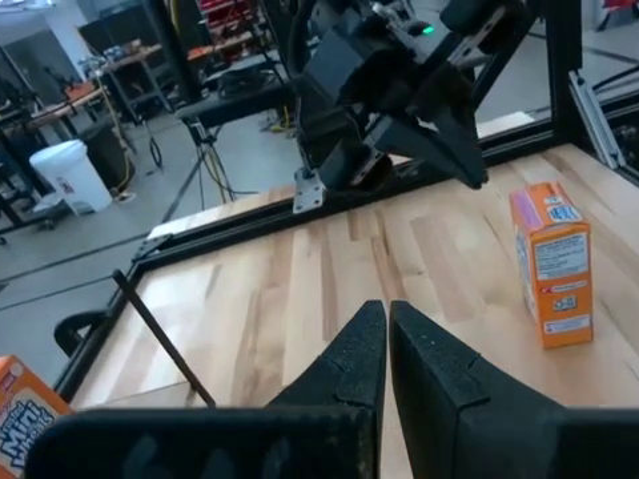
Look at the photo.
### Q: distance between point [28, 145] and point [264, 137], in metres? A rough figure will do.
roughly 2.22 m

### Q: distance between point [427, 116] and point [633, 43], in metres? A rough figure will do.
roughly 3.86 m

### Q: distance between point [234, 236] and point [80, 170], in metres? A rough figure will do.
roughly 3.72 m

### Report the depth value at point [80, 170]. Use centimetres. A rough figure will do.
386 cm, roughly.

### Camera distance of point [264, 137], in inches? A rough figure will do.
Around 159 in.

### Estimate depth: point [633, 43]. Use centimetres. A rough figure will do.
308 cm from the camera.

